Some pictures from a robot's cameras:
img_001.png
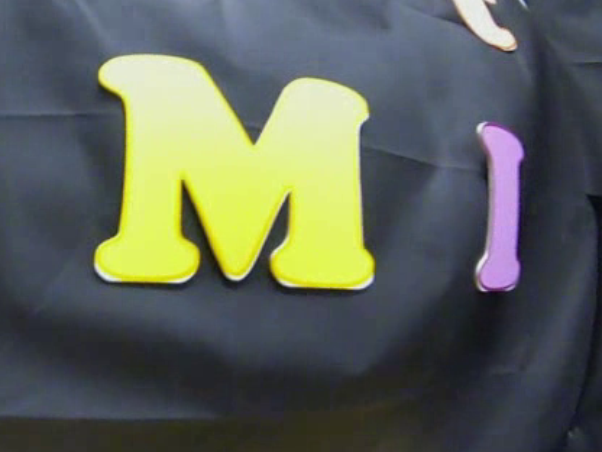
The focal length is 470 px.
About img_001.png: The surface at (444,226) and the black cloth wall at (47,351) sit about 54.2cm from each other.
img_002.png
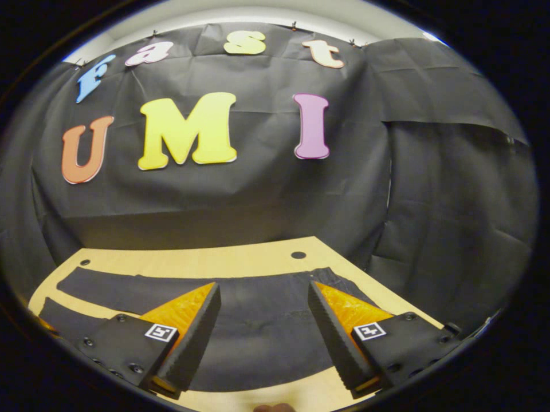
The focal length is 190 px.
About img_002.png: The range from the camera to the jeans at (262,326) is 27.3cm.
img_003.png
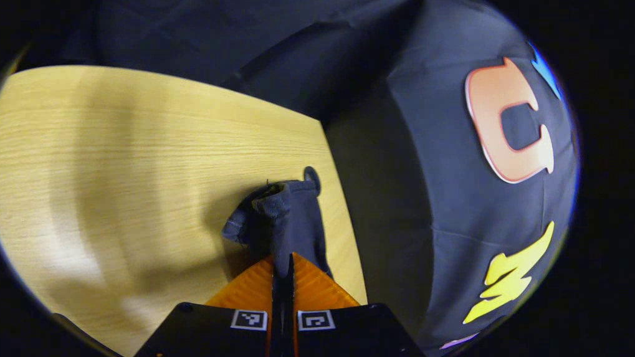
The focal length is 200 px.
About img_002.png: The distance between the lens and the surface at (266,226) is 73.4cm.
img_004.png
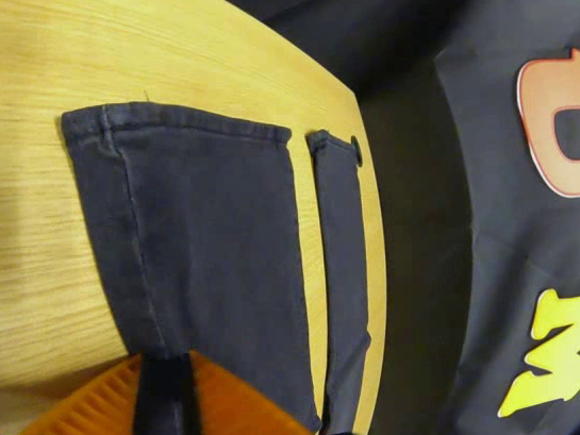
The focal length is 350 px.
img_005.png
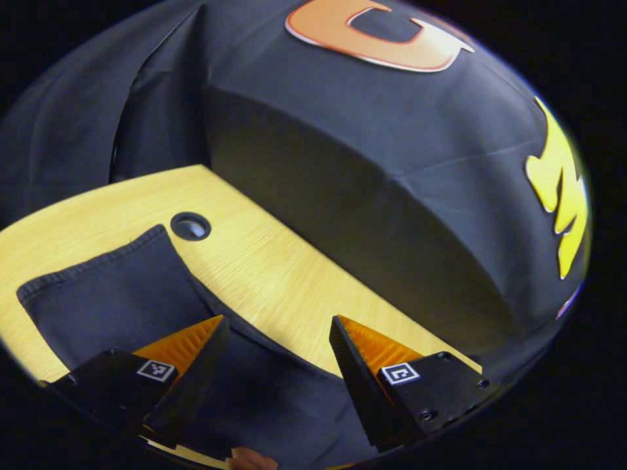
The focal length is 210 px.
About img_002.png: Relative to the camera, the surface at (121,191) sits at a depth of 49.8cm.
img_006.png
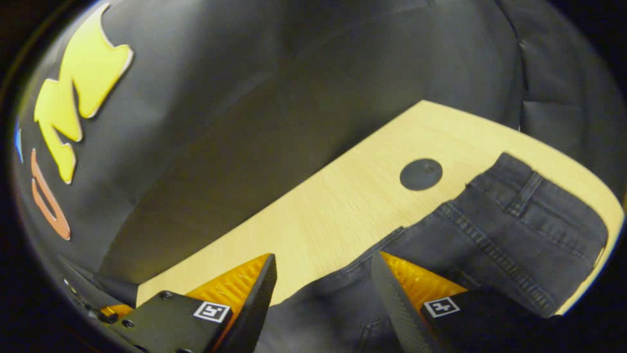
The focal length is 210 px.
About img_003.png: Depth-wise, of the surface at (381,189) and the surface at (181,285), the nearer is the surface at (181,285).
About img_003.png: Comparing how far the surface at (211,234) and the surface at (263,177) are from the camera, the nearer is the surface at (211,234).
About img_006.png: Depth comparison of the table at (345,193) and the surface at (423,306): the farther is the table at (345,193).
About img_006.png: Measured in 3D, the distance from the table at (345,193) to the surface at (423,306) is 22.5cm.
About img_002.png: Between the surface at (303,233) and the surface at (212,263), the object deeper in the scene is the surface at (303,233).
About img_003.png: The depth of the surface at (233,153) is 20.0cm.
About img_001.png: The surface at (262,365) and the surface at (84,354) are 20.9cm apart.
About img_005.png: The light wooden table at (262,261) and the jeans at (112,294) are 20.6cm apart.
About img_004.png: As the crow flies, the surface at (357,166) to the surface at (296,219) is 24.6cm.
